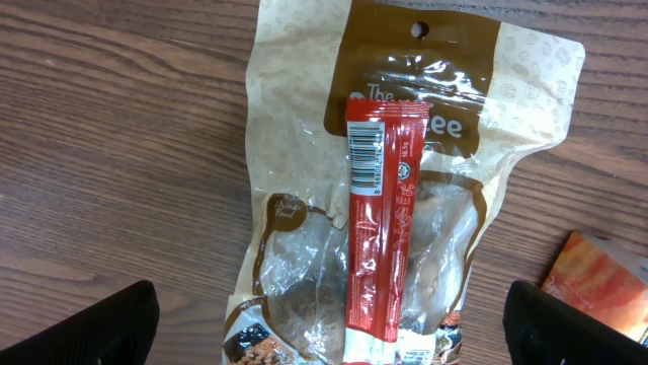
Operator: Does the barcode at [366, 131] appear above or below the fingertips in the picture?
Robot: Above.
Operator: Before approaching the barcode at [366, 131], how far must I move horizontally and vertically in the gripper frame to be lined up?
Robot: Right 1.8 centimeters / up 3.1 centimeters.
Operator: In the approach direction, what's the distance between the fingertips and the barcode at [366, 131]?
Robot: 6.3 centimeters.
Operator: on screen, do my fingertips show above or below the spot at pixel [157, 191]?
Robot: Below.
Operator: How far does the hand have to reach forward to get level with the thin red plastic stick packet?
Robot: 6.3 centimeters.
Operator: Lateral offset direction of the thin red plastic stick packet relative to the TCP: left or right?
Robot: Right.
